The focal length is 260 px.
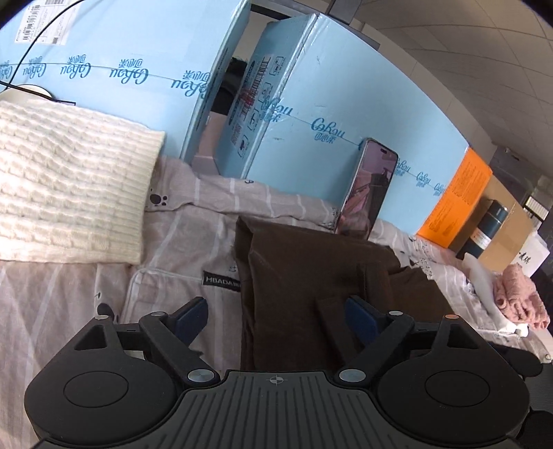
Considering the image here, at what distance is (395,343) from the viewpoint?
0.232 ft

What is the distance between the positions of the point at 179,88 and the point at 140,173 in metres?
0.109

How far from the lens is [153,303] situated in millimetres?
161

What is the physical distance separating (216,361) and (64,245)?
138mm

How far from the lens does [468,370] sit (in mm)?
49

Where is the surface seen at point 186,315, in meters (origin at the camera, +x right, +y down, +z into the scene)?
(-0.043, 0.037, 0.114)

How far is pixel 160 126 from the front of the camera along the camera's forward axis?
10.38 inches

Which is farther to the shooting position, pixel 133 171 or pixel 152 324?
pixel 133 171

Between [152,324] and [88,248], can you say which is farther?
[88,248]

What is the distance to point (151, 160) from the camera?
0.242 metres

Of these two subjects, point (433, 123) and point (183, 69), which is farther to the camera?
point (433, 123)

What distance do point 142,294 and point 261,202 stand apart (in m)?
0.188

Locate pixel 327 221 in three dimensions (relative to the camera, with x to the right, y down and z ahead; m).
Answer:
(0.071, -0.023, 0.363)

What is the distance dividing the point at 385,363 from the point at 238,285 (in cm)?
16.2

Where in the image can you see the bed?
(68, 303)

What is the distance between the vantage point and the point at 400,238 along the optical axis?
46.8 cm

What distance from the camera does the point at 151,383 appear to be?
5.1cm

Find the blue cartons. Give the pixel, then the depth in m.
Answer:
[120,69], 0.214 m

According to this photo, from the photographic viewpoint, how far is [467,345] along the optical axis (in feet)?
0.212
